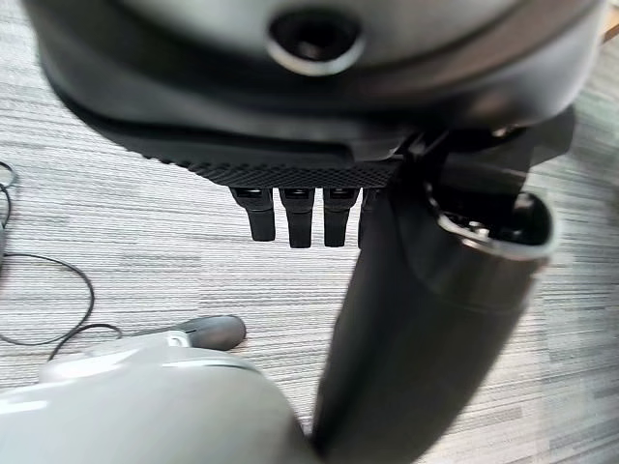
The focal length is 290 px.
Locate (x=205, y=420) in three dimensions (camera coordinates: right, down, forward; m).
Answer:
(-0.044, 0.066, 0.110)

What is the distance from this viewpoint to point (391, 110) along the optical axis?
52mm

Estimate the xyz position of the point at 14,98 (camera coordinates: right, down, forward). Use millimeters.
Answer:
(-560, -263, 518)

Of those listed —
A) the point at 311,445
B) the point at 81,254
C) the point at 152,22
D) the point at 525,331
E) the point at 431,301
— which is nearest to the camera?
the point at 152,22

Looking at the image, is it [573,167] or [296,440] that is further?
[573,167]

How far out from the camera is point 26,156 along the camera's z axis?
51.7 centimetres

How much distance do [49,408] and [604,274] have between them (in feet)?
4.71

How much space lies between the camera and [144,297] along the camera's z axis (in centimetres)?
54.8

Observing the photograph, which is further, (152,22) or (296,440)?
(296,440)

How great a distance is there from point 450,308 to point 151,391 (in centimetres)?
12.4

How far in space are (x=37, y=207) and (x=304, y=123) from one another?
68.3cm

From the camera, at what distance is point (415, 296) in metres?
0.06

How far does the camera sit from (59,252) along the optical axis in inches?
20.43

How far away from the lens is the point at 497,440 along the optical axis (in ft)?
2.55

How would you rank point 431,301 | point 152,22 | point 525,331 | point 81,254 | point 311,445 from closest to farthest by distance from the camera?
point 152,22 < point 431,301 < point 311,445 < point 81,254 < point 525,331

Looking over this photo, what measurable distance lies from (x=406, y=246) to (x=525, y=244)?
0.082 ft

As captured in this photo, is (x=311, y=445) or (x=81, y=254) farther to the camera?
(x=81, y=254)

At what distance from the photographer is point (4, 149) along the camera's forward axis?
1.668 ft

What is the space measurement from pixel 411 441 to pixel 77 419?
11.8 cm

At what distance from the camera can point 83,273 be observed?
526 millimetres

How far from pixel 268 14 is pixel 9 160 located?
72.9cm

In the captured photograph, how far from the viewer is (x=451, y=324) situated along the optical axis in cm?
6.2

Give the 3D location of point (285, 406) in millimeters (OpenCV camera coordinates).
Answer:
(-16, 69, 124)
